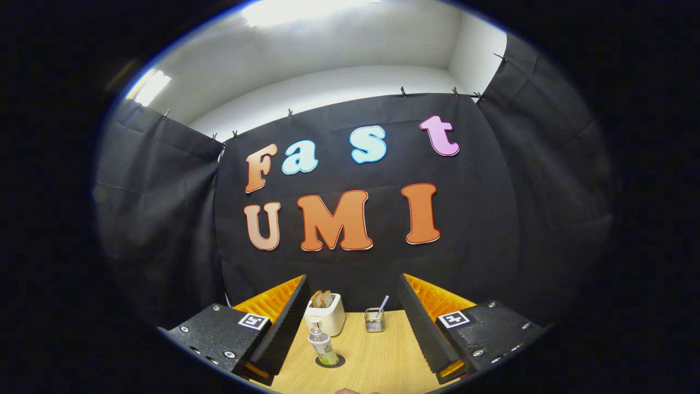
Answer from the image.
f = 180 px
- Of the surface at (484, 294) and the white toaster at pixel (326, 313), which one is farther from the camera? Tell me briefly.
- The surface at (484, 294) sits farther back.
- is the surface at (460, 207) behind the surface at (373, 127) depth-wise
Answer yes or no.
- No
- How far away does the surface at (280, 168) sit from the point where this was shot? Tell me briefly.
- Close to 87.8 cm.
- How far away does the surface at (359, 114) sit from the point where this was shot? Tell me briefly.
- 86.2 cm.
